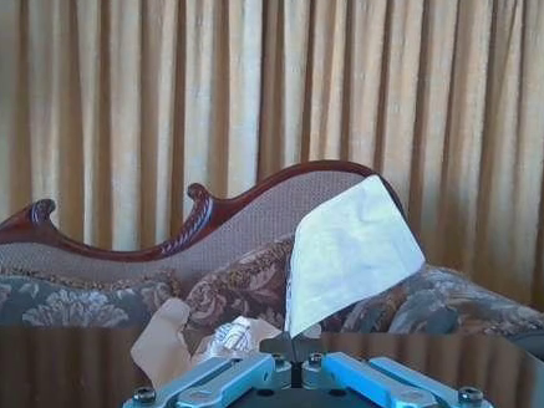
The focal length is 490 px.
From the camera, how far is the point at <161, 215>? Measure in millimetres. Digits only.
2342
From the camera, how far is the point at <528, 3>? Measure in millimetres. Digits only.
2468
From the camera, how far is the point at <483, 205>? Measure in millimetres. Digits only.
2498
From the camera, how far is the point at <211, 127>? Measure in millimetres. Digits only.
2320
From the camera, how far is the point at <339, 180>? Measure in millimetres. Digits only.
1828
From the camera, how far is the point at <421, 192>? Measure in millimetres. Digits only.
2467
